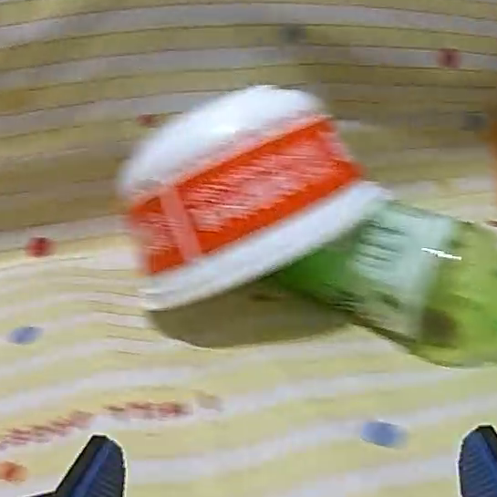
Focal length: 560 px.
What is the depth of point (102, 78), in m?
0.30
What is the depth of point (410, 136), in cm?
39.8
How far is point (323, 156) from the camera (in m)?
0.26
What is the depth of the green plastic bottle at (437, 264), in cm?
27.2
